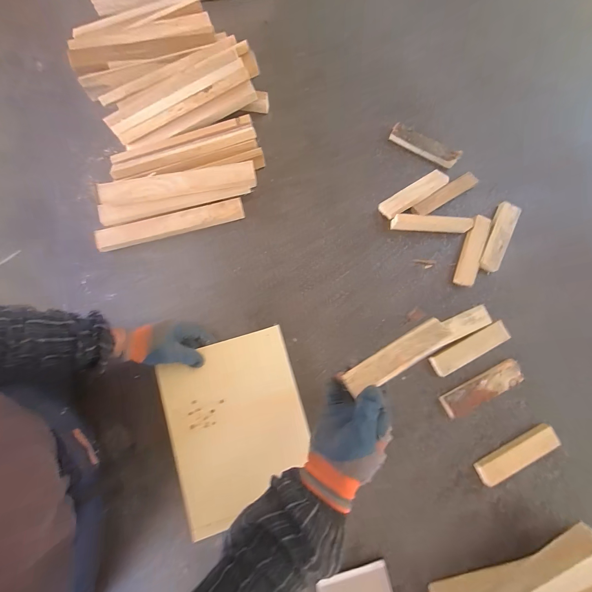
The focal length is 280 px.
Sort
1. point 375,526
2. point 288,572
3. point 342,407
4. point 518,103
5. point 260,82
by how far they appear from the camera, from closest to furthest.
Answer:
point 288,572 < point 342,407 < point 375,526 < point 260,82 < point 518,103

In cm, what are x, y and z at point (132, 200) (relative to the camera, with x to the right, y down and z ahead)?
(-32.4, -19.0, 55.7)

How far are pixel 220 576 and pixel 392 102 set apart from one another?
2.911 ft

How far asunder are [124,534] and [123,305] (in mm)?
406

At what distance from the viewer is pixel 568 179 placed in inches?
25.04

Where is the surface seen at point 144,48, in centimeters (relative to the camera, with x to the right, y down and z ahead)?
(-32.6, -53.3, 60.4)

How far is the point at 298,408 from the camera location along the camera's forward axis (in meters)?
0.527

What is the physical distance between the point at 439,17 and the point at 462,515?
43.32 inches

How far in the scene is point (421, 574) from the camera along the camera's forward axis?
482 mm

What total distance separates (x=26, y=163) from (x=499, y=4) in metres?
2.325

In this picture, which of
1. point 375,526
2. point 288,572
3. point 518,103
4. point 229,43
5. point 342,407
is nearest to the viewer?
point 288,572

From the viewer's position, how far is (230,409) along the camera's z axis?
0.508 metres

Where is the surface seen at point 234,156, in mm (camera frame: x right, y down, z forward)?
(-126, -287, 577)

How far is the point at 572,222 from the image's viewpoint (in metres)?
0.628

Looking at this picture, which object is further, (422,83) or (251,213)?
(422,83)

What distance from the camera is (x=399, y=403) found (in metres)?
0.534

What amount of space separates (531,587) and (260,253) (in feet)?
2.219

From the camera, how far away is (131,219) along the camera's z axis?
57.2 cm

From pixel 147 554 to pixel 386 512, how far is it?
16.47 inches

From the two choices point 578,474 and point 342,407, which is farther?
point 578,474

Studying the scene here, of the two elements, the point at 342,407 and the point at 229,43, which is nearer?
the point at 342,407

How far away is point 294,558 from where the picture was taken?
286mm

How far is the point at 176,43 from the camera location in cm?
60.7
